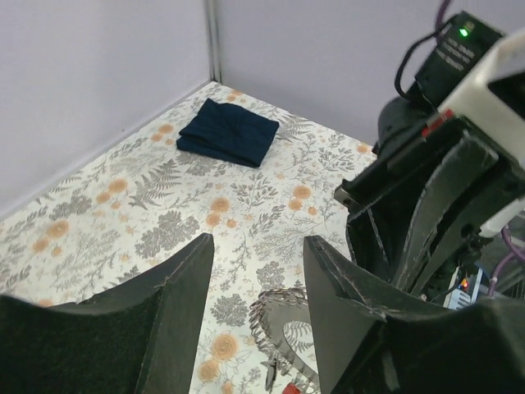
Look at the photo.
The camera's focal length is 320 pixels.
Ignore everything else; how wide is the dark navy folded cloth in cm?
21.4 centimetres
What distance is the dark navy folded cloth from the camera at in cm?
79.5 centimetres
